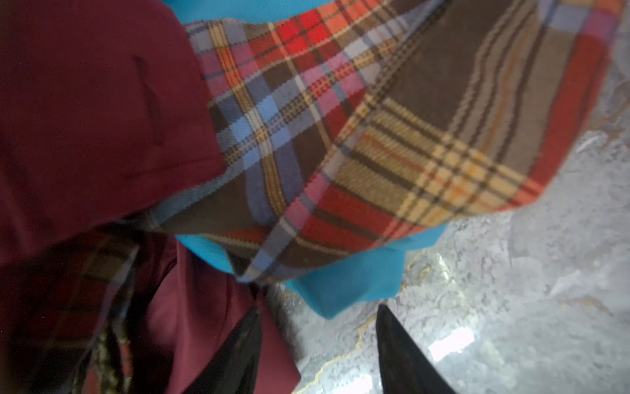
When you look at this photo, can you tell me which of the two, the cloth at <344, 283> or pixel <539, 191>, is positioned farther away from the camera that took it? Farther: the cloth at <344, 283>
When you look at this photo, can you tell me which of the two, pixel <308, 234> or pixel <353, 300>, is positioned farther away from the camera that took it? Farther: pixel <353, 300>
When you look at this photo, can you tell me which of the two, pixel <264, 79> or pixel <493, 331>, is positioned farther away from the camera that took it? Farther: pixel <493, 331>
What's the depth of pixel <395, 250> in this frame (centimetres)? Depth: 9.8 cm.
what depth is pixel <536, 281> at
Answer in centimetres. Somewhere near 10.0 cm.
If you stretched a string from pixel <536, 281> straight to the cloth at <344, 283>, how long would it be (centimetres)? Around 8.9 cm.
